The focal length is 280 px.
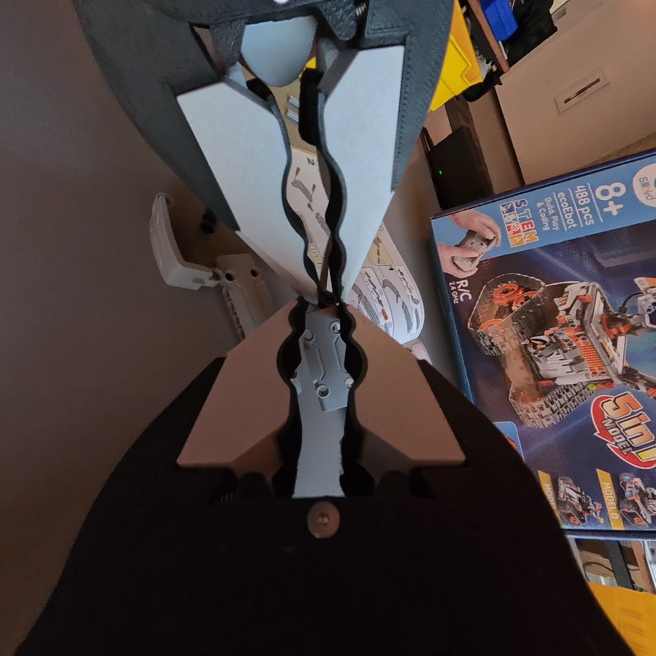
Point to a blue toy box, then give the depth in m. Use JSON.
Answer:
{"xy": [554, 340], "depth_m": 0.254}

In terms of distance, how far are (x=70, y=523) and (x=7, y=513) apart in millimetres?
18

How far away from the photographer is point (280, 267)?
119 mm

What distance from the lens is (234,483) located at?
6.3 cm

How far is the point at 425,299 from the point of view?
313 millimetres

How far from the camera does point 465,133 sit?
382 millimetres

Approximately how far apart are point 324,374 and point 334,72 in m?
0.123

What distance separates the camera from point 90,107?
13.1 cm

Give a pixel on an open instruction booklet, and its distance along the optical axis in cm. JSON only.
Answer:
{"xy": [390, 305], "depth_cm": 23.2}

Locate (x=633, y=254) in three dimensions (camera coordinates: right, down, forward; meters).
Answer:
(0.270, -0.065, 0.243)

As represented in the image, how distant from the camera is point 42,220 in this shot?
0.111m

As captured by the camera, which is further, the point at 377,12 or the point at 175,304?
the point at 175,304

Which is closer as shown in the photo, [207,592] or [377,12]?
[207,592]

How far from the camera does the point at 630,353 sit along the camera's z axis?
0.236 metres

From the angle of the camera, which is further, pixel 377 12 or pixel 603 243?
pixel 603 243

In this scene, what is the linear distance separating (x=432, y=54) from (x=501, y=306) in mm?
246

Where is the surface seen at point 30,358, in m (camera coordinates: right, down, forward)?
(-0.108, 0.011, 0.100)

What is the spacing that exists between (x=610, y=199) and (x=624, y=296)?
92 mm

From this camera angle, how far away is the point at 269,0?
6.2 centimetres
